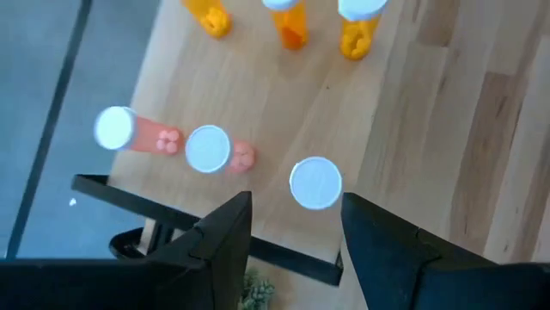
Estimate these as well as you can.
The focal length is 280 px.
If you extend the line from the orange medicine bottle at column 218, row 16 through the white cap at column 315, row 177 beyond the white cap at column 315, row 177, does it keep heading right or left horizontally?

Right.

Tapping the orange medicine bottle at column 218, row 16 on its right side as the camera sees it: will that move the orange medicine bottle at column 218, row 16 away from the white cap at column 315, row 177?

Yes.

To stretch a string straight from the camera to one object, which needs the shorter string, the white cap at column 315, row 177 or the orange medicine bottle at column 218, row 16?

The white cap.

